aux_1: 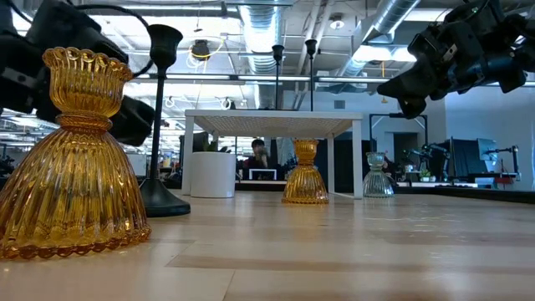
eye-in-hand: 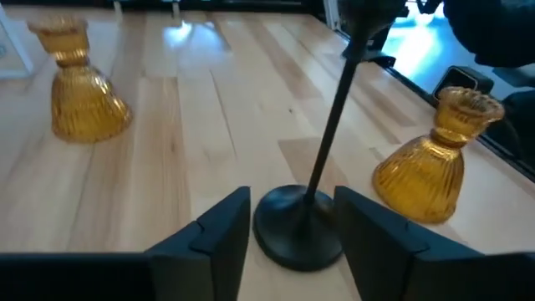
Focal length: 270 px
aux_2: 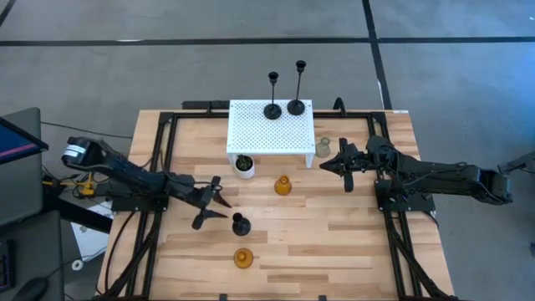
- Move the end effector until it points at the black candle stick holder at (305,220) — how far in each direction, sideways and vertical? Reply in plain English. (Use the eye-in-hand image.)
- Translate 0.014 m to the right and 0.049 m down.
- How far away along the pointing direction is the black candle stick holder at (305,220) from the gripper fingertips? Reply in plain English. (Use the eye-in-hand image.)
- The black candle stick holder at (305,220): 0.060 m.
